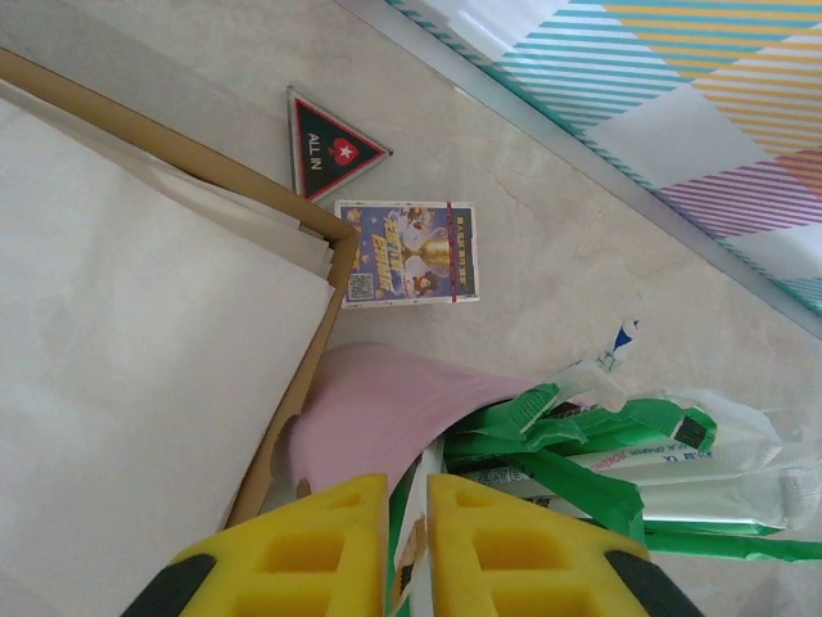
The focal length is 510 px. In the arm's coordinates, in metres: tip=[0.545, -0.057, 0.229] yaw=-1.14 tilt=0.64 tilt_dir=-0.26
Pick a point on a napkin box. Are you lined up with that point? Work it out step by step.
Napkin box: at (130, 323)
Going straight down, the gripper lands at: (255, 390)
Offset right in the picture ~ -0.056 m
Offset up in the picture ~ 0.034 m
Picture right, in the arm's axes = (cos(yaw), sin(yaw)) = (cos(-1.14), sin(-1.14)) = (0.418, -0.909)
Picture up, in the arm's axes = (-sin(yaw), cos(yaw)) = (0.909, 0.418)
Move = offset right * picture right + offset up * picture up = -0.056 * (0.418, -0.909) + 0.034 * (0.909, 0.418) = (0.007, 0.065) m
Goal = tip + move = (0.545, -0.057) + (0.007, 0.065) = (0.552, 0.008) m
Distance to move = sqrt(0.007**2 + 0.065**2) = 0.065 m
Lined up (within 0.02 m)? 0.065 >= 0.02, so no
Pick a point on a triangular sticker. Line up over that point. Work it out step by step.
Triangular sticker: at (332, 153)
Going straight down, the gripper lands at: (255, 390)
Offset right in the picture ~ 0.044 m
Offset up in the picture ~ 0.129 m
Picture right, in the arm's axes = (cos(yaw), sin(yaw)) = (cos(-1.14), sin(-1.14)) = (0.418, -0.909)
Picture up, in the arm's axes = (-sin(yaw), cos(yaw)) = (0.909, 0.418)
Move = offset right * picture right + offset up * picture up = 0.044 * (0.418, -0.909) + 0.129 * (0.909, 0.418) = (0.136, 0.014) m
Goal = tip + move = (0.545, -0.057) + (0.136, 0.014) = (0.681, -0.043) m
Distance to move = sqrt(0.136**2 + 0.014**2) = 0.137 m
Already lined up (within 0.02 m)? 0.137 >= 0.02, so no
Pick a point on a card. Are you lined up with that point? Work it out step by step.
Card: at (409, 251)
Going straight down, the gripper lands at: (255, 390)
Offset right in the picture ~ 0.087 m
Offset up in the picture ~ 0.074 m
Picture right, in the arm's axes = (cos(yaw), sin(yaw)) = (cos(-1.14), sin(-1.14)) = (0.418, -0.909)
Picture up, in the arm's axes = (-sin(yaw), cos(yaw)) = (0.909, 0.418)
Move = offset right * picture right + offset up * picture up = 0.087 * (0.418, -0.909) + 0.074 * (0.909, 0.418) = (0.104, -0.048) m
Goal = tip + move = (0.545, -0.057) + (0.104, -0.048) = (0.649, -0.105) m
Distance to move = sqrt(0.104**2 + (-0.048)**2) = 0.115 m
Lined up (within 0.02 m)? 0.115 >= 0.02, so no
